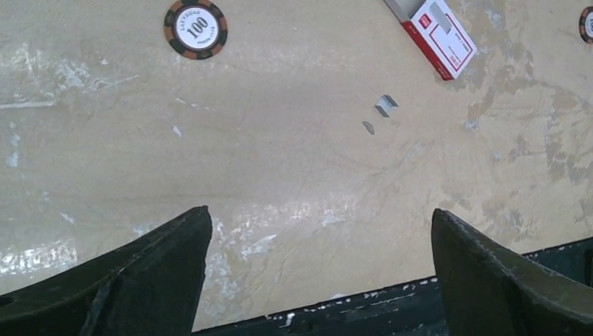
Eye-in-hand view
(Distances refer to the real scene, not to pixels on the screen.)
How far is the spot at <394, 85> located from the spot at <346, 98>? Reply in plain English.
The actual distance between the spot at <394, 85> and the spot at <346, 98> is close to 4.6 cm.
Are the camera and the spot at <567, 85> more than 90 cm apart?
No
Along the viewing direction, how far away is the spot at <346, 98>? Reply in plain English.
The z-distance from the camera to the spot at <346, 98> is 33.3 cm.
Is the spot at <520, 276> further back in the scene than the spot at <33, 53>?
No
